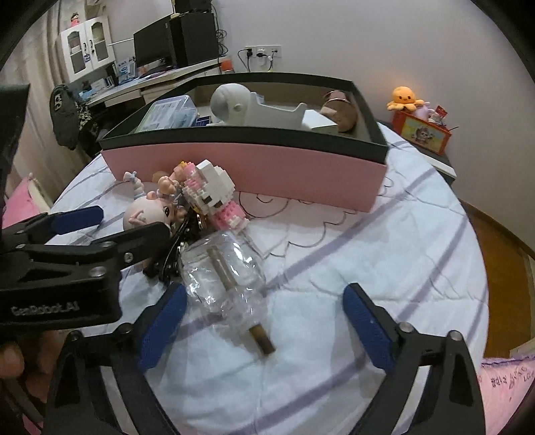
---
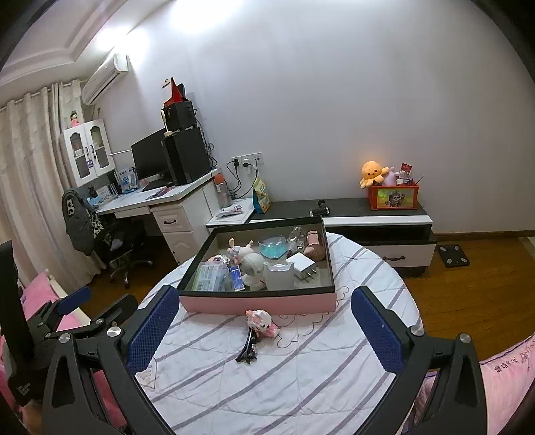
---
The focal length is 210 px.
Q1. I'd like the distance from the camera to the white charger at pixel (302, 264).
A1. 390 mm

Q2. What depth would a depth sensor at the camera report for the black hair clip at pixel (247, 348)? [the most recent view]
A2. 271 mm

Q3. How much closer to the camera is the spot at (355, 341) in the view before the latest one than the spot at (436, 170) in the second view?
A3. 950 mm

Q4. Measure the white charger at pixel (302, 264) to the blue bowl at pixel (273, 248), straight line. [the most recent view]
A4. 92 mm

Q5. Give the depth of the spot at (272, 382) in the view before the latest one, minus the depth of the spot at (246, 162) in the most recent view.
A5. -1388 mm

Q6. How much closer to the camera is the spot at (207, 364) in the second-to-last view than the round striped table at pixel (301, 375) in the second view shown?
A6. 132 mm

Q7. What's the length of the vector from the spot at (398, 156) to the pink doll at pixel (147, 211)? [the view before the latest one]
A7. 260 mm

